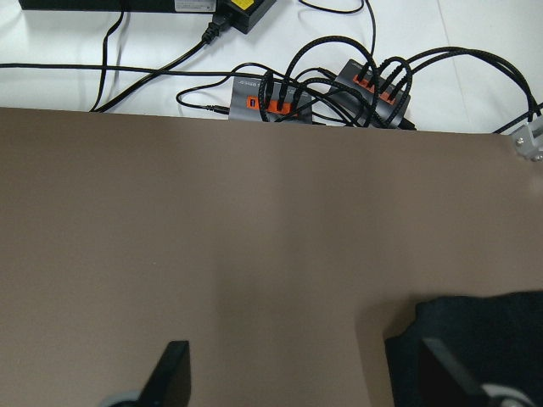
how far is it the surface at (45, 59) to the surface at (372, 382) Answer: 448 mm
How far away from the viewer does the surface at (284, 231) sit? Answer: 338 mm
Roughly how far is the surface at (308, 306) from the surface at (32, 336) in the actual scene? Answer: 200 mm
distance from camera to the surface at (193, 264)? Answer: 312 mm
